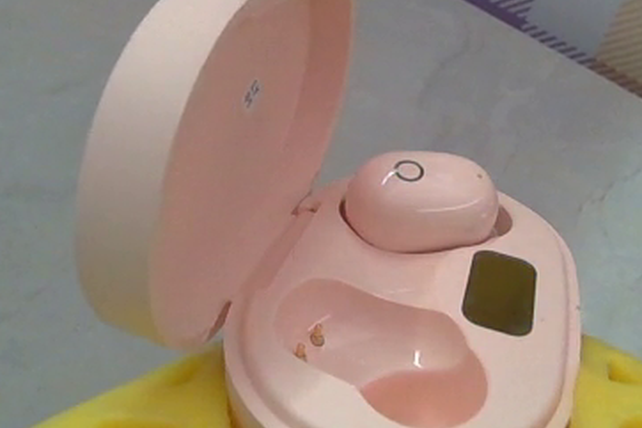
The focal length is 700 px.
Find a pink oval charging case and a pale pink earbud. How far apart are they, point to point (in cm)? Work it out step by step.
Pink oval charging case: pixel (399, 380), depth: about 7.6 cm
Pale pink earbud: pixel (412, 201), depth: about 9.0 cm
Difference across the image: about 1.8 cm
Depth difference = 9.0 - 7.6 = 1.4 cm
Distance = sqrt(difference across the image^2 + depth difference^2) = sqrt(1.8^2 + 1.4^2) = 2.3 cm
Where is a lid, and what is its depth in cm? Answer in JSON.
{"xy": [222, 96], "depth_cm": 7.3}
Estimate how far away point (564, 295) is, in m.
0.087
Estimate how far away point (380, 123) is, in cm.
55.6
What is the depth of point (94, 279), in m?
0.062
